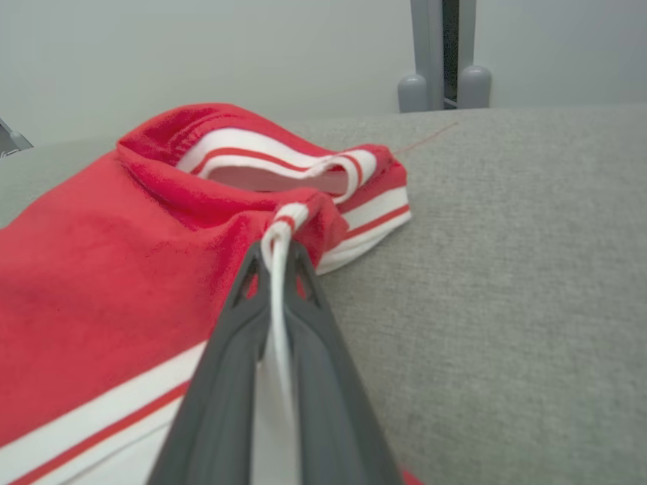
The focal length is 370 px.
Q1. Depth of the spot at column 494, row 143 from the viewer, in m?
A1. 0.215

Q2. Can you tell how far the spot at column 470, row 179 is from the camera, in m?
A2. 0.196

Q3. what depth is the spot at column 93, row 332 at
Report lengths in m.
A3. 0.109

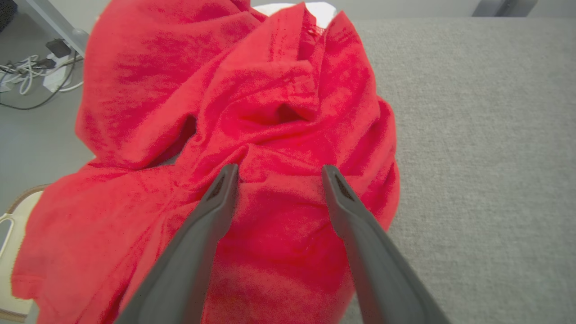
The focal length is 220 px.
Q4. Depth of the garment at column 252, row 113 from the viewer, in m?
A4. 0.122

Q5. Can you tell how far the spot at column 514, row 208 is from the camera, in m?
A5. 0.122

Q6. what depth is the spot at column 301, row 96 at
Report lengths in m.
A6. 0.119

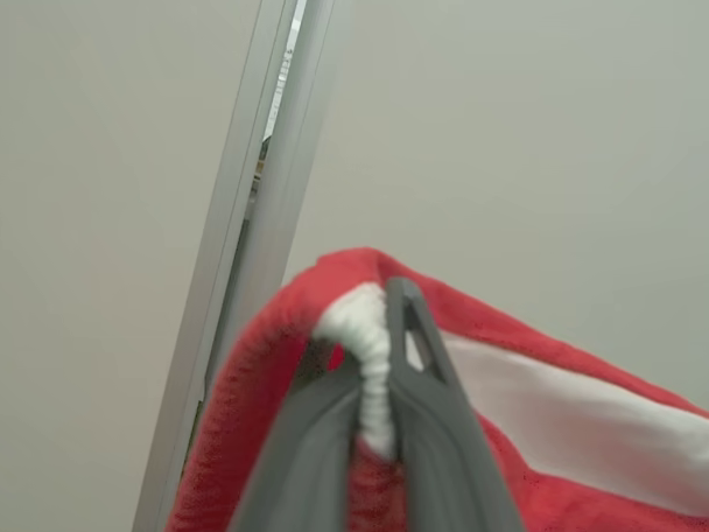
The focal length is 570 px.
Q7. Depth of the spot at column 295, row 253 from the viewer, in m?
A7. 0.475

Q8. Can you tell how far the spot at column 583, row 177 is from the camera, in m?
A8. 0.631

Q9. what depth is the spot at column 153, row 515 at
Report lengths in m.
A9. 0.451

